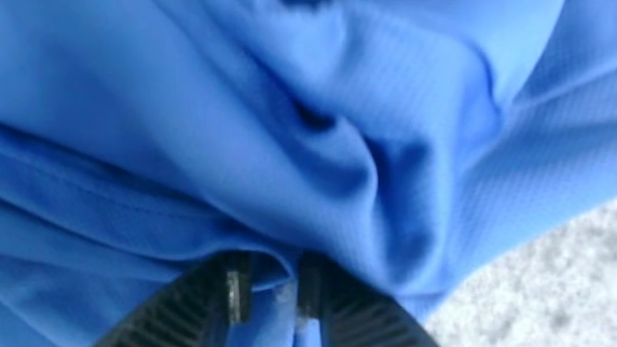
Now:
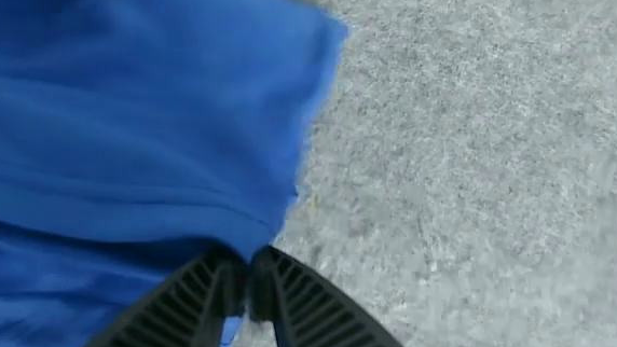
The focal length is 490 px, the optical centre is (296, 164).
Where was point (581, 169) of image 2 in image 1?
out of view
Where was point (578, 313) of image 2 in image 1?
out of view
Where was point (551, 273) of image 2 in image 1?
out of view
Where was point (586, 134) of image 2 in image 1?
out of view
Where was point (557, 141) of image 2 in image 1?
out of view
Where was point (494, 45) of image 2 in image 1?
out of view
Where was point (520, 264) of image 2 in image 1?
out of view
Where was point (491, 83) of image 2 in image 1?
out of view
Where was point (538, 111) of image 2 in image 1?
out of view
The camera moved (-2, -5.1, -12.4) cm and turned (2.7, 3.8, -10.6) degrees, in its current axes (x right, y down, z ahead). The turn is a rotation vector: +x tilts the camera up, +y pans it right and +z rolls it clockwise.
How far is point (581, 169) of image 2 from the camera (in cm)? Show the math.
Same point in image 1: out of view, so can't triangulate
Depth ≈ 27.3 cm
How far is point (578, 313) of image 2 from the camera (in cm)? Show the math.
Same point in image 1: out of view, so can't triangulate
Depth ≈ 27.0 cm
